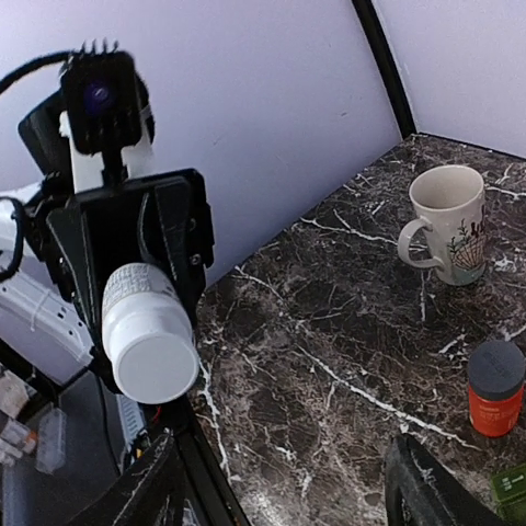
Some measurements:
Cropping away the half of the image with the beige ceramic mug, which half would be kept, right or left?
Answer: left
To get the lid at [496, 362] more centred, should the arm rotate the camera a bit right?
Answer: yes
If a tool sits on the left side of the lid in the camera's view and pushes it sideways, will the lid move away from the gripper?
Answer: yes
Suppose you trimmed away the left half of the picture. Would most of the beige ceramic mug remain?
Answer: yes
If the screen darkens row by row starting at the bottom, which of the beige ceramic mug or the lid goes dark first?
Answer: the lid
